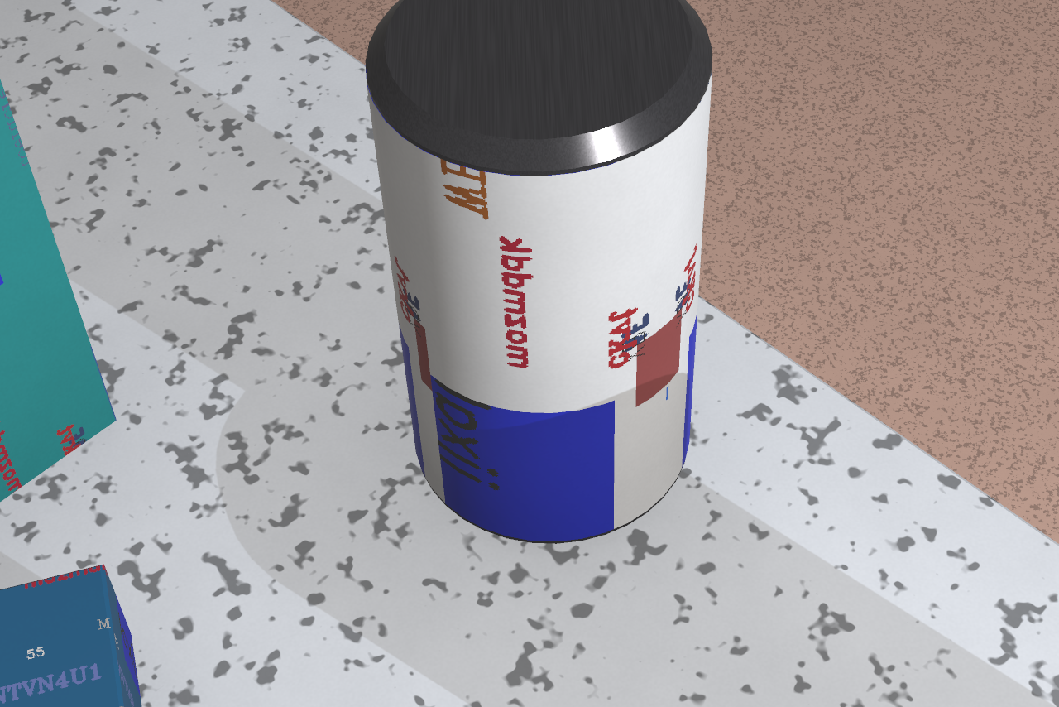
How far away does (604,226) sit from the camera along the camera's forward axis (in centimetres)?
31.1

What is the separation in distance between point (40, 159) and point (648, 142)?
0.243 meters

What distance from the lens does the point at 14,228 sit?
359 mm

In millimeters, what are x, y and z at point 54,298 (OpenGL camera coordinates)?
(-107, 12, -379)

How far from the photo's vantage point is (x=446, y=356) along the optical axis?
34.6 cm

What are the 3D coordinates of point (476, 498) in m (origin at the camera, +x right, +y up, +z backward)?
(-0.012, -0.033, -0.379)

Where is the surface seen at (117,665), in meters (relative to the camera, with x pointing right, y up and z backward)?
(-0.083, -0.063, -0.338)

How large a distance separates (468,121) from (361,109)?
0.197 metres

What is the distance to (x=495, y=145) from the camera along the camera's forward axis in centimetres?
29.9

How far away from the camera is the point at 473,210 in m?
0.309

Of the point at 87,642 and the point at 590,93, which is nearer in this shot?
the point at 590,93

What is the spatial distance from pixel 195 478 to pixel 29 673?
78 millimetres

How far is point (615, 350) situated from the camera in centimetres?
33.9

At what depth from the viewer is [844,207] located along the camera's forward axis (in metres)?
1.326

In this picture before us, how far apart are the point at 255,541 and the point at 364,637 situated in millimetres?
38

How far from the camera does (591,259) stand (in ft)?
1.040

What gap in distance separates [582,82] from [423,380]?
0.276 ft

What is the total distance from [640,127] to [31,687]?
163 mm

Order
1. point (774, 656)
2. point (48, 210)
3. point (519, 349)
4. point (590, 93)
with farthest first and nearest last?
1. point (48, 210)
2. point (774, 656)
3. point (519, 349)
4. point (590, 93)

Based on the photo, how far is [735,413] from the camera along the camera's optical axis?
1.354 feet

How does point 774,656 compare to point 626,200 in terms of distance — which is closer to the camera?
point 626,200

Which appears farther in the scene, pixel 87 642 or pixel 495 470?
pixel 495 470

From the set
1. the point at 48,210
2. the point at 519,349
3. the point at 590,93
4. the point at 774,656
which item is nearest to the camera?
the point at 590,93
